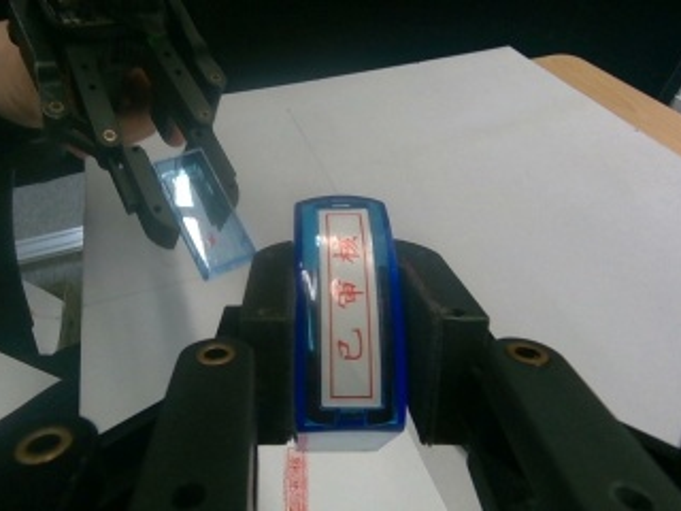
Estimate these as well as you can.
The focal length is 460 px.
Tell me the distance between the point at (x=371, y=90) and the blue stamp at (x=347, y=309). Round it. Spell it out. -> Forty-five centimetres.
Looking at this photo, what's the depth of the blue stamp at (x=347, y=309)? Round it. Spell it out. -> Eight centimetres.
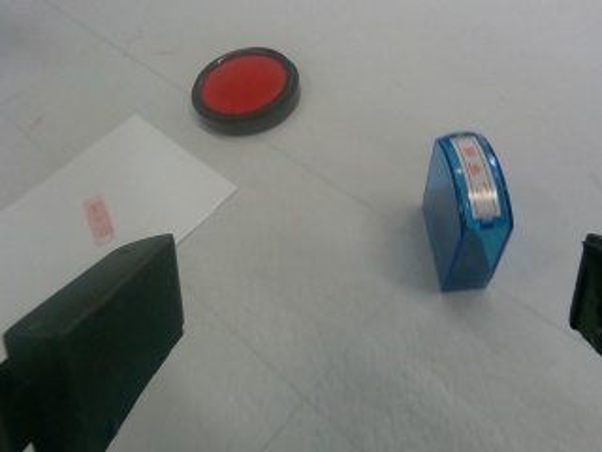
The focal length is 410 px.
Tell me the distance between the point at (x=40, y=236) and the point at (x=572, y=149). Round it. Spell it out. -> Thirty centimetres.
Looking at this photo, what's the depth of the point at (x=593, y=419)? Round it. Spell it out. -> Fifteen centimetres.
